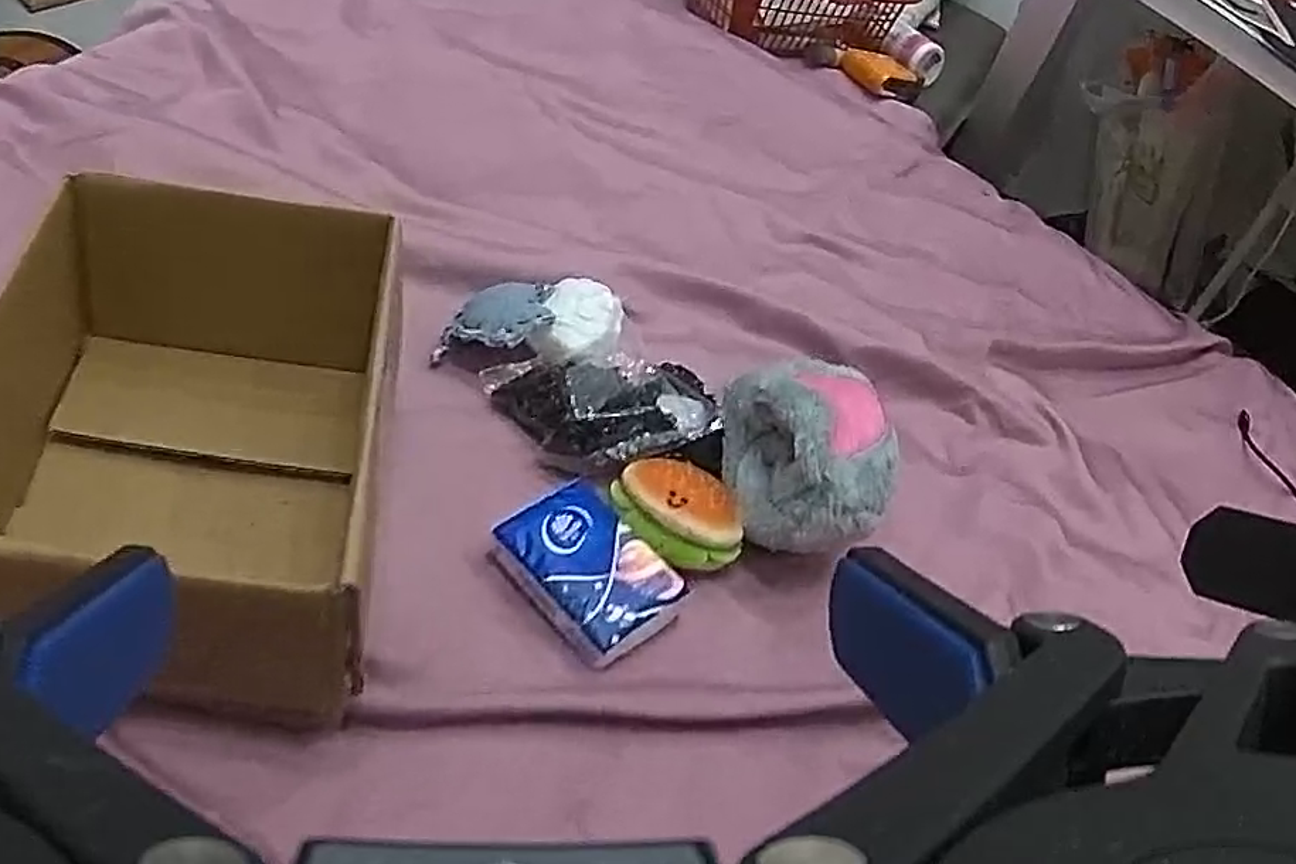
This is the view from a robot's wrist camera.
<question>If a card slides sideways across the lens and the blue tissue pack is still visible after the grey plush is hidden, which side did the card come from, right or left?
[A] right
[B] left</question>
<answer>A</answer>
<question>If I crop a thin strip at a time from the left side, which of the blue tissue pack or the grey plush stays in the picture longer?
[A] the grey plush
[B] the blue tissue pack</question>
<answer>A</answer>
